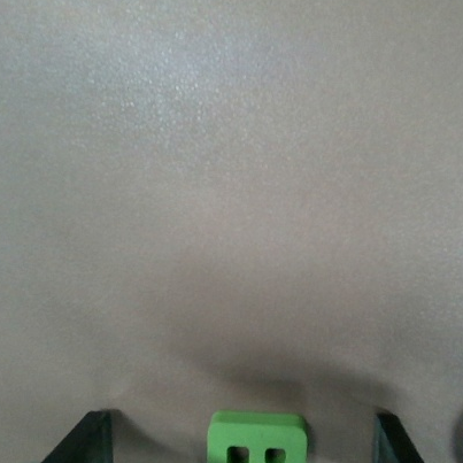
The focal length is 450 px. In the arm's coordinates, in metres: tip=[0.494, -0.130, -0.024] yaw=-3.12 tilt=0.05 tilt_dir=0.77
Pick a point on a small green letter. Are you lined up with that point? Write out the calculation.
Small green letter: at (256, 449)
Spot straight below the gripper: (243, 436)
Error right in the image ≈ 0.007 m
Error up in the image ≈ 0.009 m (as if seen from straight overhead; perspective puts the point's pixel below the landing spot)
Image right, in the arm's axes = (cos(yaw), sin(yaw)) = (cos(-3.12), sin(-3.12)) = (-1.000, -0.022)
Image up, in the arm's axes = (-sin(yaw), cos(yaw)) = (0.022, -1.000)
Move = error right × image right + error up × image up = 0.007 × (-1.000, -0.022) + 0.009 × (0.022, -1.000) = (-0.007, -0.009) m
Target = tip + move = (0.494, -0.130) + (-0.007, -0.009) = (0.487, -0.139) m
Distance to move = √((-0.007)² + (-0.009)²) = 0.011 m
Lined up (within 0.02 m)? 0.011 < 0.02, so yes
